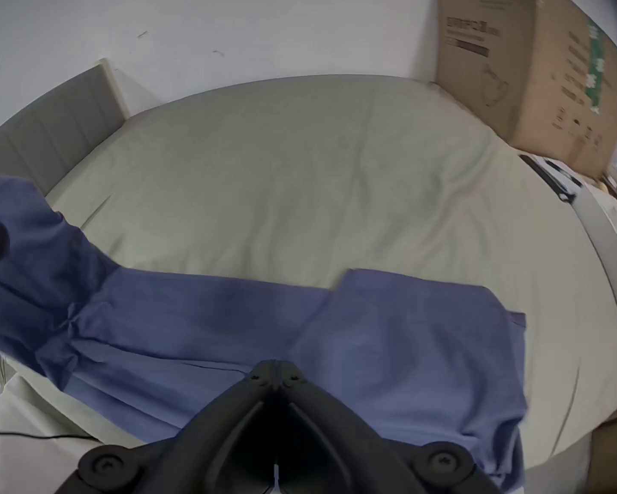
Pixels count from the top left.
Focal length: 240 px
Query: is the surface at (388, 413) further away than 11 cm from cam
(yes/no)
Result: yes
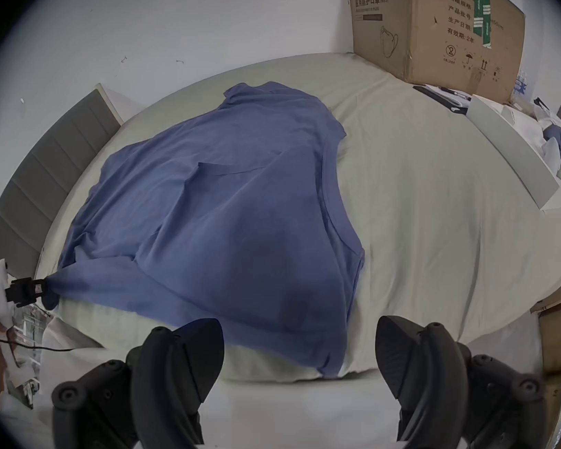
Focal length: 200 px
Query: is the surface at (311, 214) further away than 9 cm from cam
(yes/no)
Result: yes
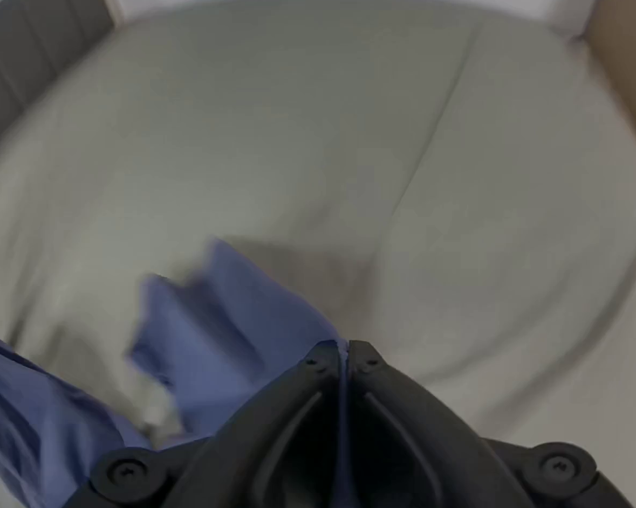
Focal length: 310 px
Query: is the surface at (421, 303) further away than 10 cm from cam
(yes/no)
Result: yes
